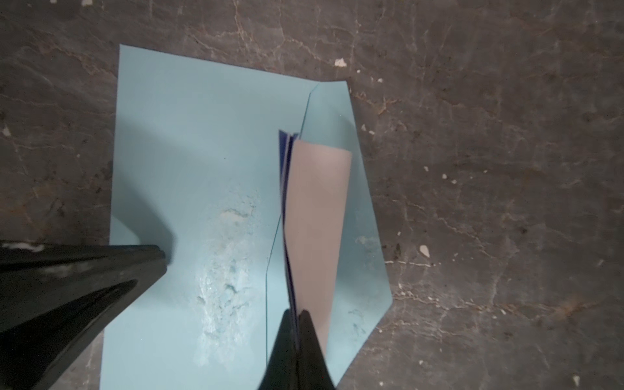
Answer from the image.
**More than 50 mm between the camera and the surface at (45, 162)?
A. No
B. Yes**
B.

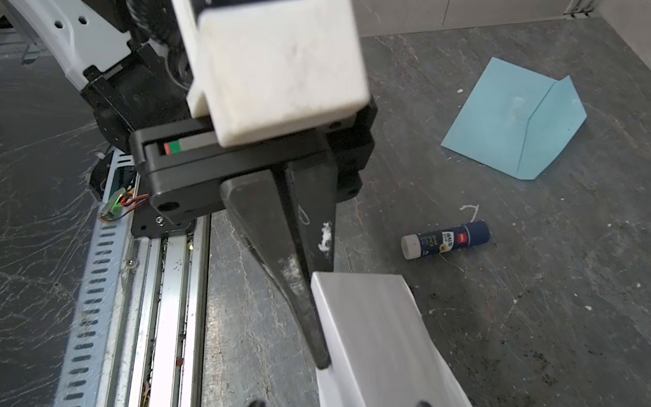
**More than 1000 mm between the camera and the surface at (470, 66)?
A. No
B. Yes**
A.

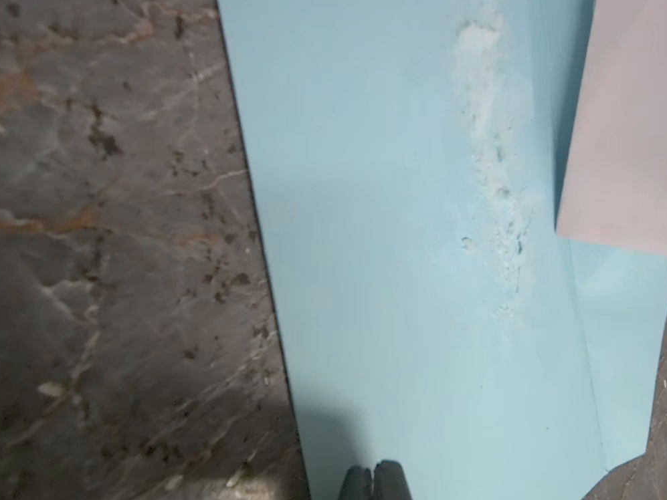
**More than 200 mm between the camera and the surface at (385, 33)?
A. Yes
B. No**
B.

